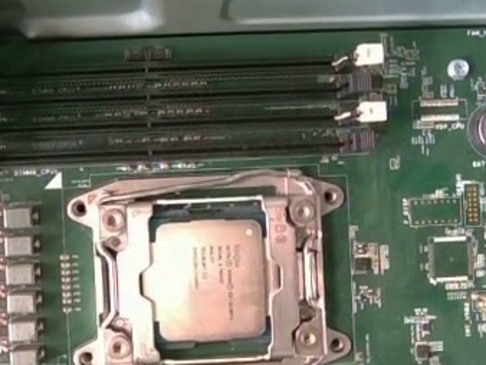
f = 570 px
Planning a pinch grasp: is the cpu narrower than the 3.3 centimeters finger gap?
No
